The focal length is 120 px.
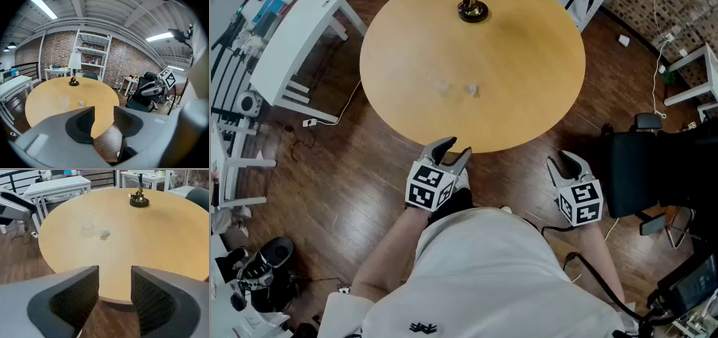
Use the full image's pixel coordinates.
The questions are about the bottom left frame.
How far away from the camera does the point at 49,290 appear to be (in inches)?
3.10

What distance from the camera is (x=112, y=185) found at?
3330 millimetres

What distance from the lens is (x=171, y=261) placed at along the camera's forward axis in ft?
1.199

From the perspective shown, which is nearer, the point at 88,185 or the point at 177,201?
the point at 177,201

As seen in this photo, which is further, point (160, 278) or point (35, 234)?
point (35, 234)

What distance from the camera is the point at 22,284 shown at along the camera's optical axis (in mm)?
82

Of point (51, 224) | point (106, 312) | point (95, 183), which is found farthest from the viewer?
point (95, 183)

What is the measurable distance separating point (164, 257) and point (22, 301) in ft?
1.317

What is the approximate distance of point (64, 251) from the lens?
44.7cm

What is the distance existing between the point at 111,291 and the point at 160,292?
0.259 meters

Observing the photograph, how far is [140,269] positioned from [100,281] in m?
0.254

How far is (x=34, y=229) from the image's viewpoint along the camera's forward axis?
1.954 metres

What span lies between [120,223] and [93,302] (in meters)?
0.480

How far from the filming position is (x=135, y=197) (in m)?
0.662

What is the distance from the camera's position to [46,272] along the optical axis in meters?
1.318

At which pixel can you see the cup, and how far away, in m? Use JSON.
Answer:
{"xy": [88, 226], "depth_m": 0.547}

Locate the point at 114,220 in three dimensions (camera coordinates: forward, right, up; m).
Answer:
(0.576, 0.050, 0.164)

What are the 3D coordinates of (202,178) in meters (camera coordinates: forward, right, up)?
(1.185, 1.520, 1.033)
